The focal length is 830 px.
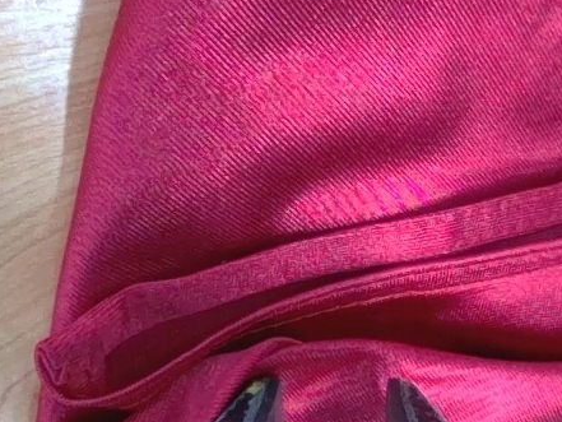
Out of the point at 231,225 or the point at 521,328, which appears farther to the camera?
the point at 521,328

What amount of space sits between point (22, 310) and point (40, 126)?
2.8cm

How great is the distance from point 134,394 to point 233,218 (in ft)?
0.11

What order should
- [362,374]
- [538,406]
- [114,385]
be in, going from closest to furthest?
1. [114,385]
2. [362,374]
3. [538,406]

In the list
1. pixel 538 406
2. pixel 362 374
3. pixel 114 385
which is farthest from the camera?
pixel 538 406

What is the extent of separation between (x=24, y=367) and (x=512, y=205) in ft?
0.31

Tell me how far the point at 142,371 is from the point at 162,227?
0.083 feet

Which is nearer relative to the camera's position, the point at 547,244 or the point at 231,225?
the point at 231,225

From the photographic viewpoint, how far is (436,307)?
0.532ft

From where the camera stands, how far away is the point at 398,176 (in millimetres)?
150

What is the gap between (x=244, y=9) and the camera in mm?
126

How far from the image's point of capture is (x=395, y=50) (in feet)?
0.46

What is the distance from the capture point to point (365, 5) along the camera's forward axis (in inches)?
5.36

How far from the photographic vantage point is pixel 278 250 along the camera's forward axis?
0.14 meters

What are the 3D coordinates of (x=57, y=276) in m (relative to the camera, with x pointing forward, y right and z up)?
(0.129, -0.034, -0.010)

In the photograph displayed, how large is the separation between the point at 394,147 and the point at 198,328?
0.05m

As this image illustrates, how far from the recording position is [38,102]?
11.9cm

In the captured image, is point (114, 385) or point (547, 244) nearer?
point (114, 385)

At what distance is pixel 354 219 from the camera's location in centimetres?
14.8

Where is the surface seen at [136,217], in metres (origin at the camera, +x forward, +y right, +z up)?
(0.129, -0.022, -0.001)

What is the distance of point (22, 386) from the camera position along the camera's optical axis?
132 mm

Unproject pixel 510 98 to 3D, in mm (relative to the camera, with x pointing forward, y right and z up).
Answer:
(155, 43, 21)

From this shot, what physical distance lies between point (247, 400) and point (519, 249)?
6.8cm
